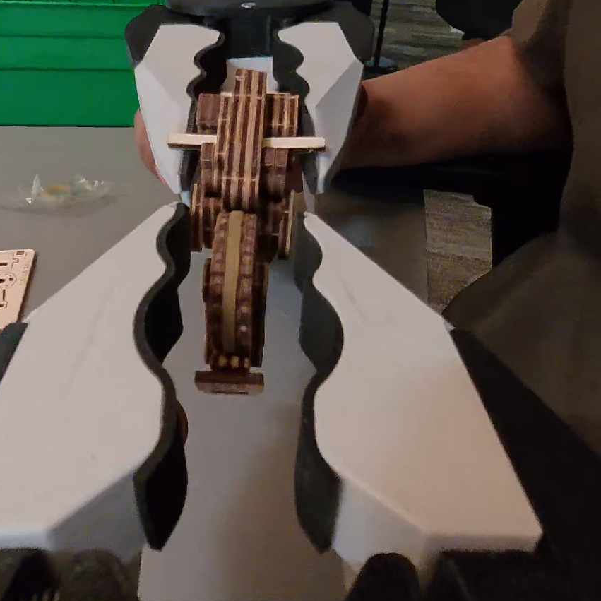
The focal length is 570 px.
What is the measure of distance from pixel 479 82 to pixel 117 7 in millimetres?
265

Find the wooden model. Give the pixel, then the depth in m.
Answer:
[236,225], 0.132 m

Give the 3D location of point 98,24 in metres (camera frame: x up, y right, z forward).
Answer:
(0.213, -0.156, 0.410)

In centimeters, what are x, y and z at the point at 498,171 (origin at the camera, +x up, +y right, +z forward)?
(8.9, 13.1, 39.2)

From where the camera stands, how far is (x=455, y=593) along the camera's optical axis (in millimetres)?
65

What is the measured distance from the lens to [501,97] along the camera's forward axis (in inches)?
14.55

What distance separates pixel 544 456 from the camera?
77 mm

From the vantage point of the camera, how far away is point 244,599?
0.613 ft

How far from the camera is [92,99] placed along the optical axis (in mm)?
453

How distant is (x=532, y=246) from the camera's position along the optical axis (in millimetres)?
332

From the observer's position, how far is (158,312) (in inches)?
3.87

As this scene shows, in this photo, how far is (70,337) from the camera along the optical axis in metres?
0.089
